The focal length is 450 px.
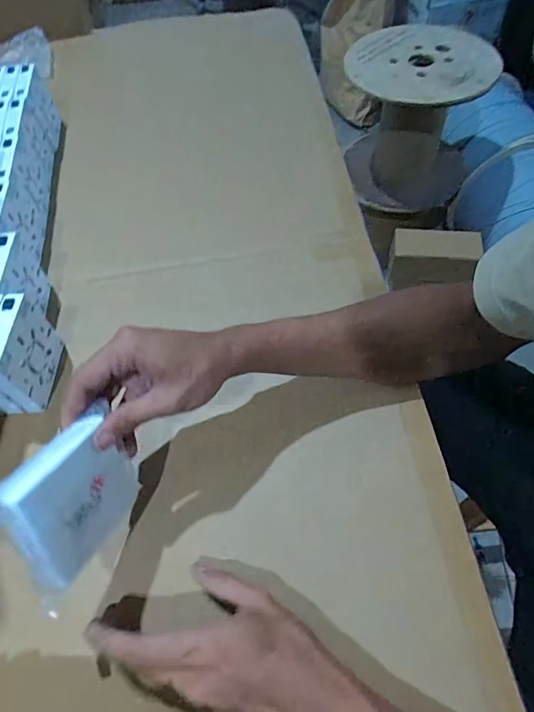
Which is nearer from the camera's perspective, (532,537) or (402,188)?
(532,537)

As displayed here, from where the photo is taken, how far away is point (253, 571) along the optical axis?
1.214 ft

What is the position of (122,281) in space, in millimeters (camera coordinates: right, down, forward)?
(-177, -91, 556)

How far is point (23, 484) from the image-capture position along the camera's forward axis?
0.29 m

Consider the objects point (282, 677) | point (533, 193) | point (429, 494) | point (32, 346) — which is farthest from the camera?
point (533, 193)

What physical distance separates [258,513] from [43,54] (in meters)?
0.88

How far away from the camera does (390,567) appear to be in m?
0.36

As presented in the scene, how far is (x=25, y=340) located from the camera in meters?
0.44

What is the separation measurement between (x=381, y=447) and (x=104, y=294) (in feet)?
1.19

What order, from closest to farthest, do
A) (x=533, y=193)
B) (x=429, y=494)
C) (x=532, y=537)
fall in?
(x=429, y=494), (x=532, y=537), (x=533, y=193)

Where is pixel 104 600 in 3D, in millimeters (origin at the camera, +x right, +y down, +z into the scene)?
(-131, 197, 367)

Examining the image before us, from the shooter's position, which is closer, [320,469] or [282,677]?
[282,677]

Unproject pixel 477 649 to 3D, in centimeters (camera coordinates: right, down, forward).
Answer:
(15.2, 21.3, 32.9)

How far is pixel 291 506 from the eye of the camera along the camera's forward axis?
397 mm

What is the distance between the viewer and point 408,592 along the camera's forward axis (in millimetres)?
352

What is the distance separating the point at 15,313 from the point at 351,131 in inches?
67.86

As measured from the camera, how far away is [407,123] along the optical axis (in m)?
1.04

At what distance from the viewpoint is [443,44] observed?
1130mm

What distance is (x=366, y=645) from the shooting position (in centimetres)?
33.8

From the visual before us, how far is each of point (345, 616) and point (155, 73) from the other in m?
1.01

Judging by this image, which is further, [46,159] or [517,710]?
[46,159]

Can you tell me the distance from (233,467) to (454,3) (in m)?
1.99
